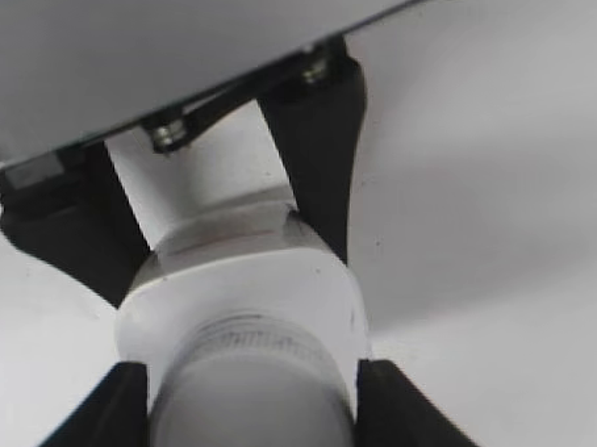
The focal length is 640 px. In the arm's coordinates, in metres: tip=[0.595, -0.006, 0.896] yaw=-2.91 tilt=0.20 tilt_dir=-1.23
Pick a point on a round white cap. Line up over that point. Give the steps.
Round white cap: pixel (247, 443)
Spot straight below the gripper: (254, 409)
Error right in the image ≈ -0.002 m
Error up in the image ≈ -0.003 m
Image right, in the arm's axes = (cos(yaw), sin(yaw)) = (cos(-2.91), sin(-2.91)) = (-0.973, -0.230)
Image up, in the arm's axes = (-sin(yaw), cos(yaw)) = (0.230, -0.973)
Move = error right × image right + error up × image up = -0.002 × (-0.973, -0.230) + (-0.003) × (0.230, -0.973) = (0.001, 0.003) m
New position = tip + move = (0.595, -0.006) + (0.001, 0.003) = (0.596, -0.003) m
Distance to move = √(0.001² + 0.003²) = 0.003 m
Lined up already (within 0.02 m)? 0.003 < 0.02, so yes
